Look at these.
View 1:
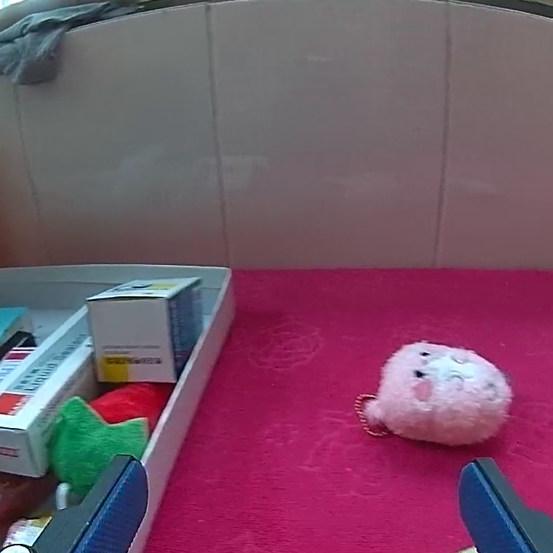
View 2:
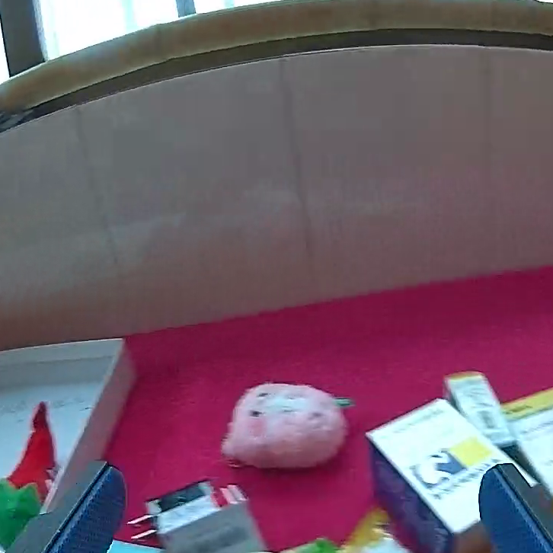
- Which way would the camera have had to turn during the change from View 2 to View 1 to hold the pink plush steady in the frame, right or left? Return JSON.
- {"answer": "right"}
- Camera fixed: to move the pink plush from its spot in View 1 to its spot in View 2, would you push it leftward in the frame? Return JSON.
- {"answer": "yes"}
